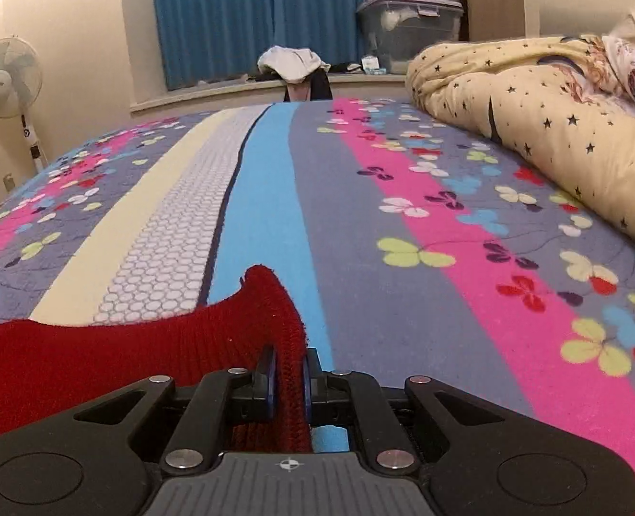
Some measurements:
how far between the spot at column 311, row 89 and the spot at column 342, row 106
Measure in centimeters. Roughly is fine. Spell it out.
sixty-two centimetres
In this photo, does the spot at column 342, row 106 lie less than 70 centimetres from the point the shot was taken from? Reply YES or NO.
NO
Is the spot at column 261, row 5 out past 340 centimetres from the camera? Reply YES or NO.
NO
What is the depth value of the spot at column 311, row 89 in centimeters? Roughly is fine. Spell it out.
one hundred sixty-seven centimetres
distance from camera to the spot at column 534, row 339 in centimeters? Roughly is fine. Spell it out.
twenty-four centimetres
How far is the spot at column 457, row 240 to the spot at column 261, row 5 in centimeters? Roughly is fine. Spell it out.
two hundred twenty-nine centimetres
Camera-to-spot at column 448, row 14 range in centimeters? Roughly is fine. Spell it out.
one hundred fifty-six centimetres
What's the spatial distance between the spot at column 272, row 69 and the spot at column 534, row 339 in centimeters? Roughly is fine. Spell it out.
one hundred eighty-four centimetres
